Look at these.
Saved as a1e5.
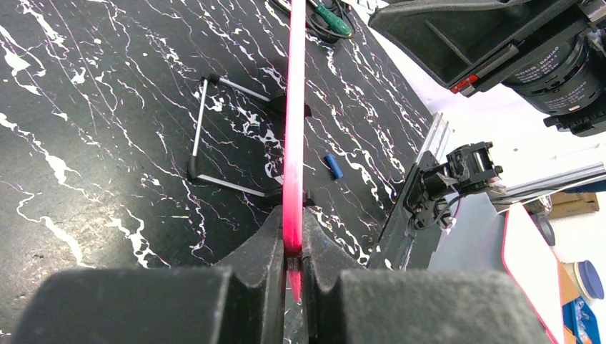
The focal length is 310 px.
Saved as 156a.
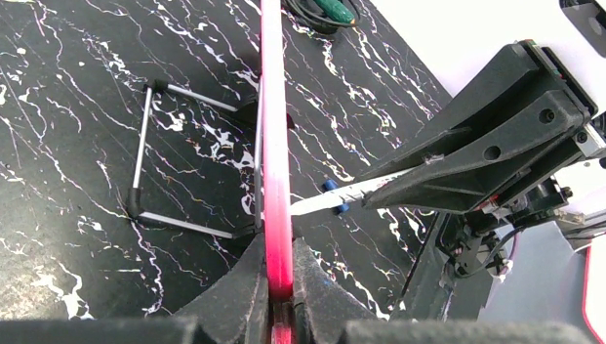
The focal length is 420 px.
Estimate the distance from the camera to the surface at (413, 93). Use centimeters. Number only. 74.4
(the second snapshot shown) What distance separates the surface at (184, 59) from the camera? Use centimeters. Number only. 47.2
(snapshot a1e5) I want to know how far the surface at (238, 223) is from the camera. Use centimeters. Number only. 36.8
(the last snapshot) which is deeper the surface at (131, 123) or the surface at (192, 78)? surface at (192, 78)
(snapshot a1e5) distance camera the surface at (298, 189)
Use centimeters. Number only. 9.7
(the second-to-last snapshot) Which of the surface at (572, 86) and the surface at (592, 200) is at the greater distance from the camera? surface at (592, 200)
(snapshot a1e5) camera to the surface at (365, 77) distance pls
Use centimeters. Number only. 67.0
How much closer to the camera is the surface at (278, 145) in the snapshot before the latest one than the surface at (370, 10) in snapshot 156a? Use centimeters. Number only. 33.5
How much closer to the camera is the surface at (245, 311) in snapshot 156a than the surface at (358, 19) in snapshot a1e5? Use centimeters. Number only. 66.4
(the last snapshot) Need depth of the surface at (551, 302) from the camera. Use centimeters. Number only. 70.5
